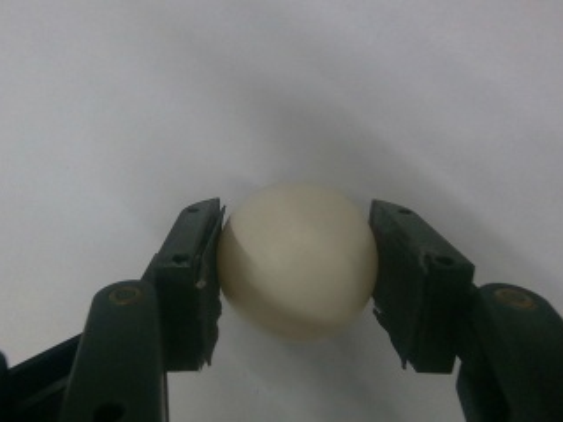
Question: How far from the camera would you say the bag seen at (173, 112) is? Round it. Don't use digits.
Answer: Bag not found.

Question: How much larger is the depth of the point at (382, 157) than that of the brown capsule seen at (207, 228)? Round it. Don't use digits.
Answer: No brown capsule visible.

Question: Give the pixel coordinates of a cream-white ball.
Answer: (298, 259)

